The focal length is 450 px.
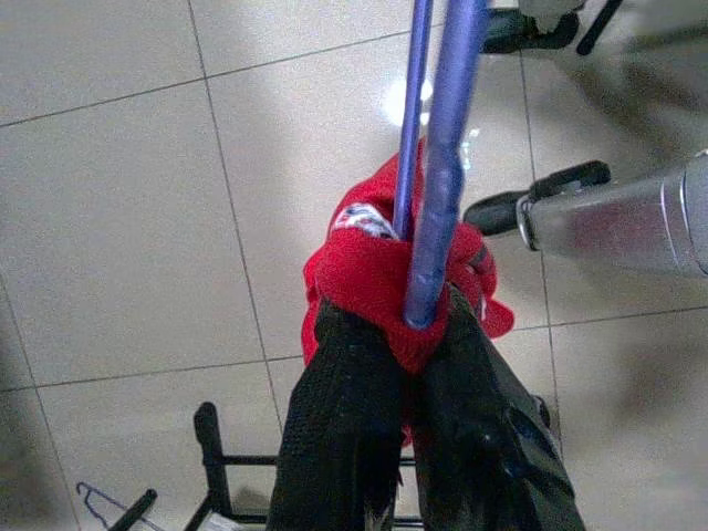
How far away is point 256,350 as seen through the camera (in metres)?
0.881

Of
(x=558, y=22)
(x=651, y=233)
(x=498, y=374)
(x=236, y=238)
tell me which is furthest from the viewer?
(x=236, y=238)

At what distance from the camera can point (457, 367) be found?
0.064m

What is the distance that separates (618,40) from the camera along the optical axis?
68.5 cm

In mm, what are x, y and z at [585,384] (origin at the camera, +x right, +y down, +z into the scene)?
(407, 207, 807)

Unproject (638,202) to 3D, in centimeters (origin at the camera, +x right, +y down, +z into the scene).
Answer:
(20.1, -4.8, 32.2)

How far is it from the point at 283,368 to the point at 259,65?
1.840 feet

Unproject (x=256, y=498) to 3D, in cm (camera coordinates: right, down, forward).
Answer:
(-21.8, 48.3, 94.6)

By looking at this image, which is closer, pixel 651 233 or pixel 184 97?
pixel 651 233

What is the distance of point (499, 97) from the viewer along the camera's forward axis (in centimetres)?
71.5

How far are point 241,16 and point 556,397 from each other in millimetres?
879

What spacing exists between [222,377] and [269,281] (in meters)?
0.226

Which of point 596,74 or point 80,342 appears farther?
point 80,342

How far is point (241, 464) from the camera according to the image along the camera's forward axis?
93.5cm

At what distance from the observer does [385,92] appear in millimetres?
747

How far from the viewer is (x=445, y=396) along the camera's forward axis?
0.206 ft

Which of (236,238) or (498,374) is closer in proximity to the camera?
(498,374)

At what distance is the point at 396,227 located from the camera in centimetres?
7.6

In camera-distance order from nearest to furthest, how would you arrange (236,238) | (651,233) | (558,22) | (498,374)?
(498,374)
(651,233)
(558,22)
(236,238)

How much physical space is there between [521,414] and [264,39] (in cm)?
83.9

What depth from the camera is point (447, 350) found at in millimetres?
66

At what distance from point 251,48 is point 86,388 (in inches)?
30.53
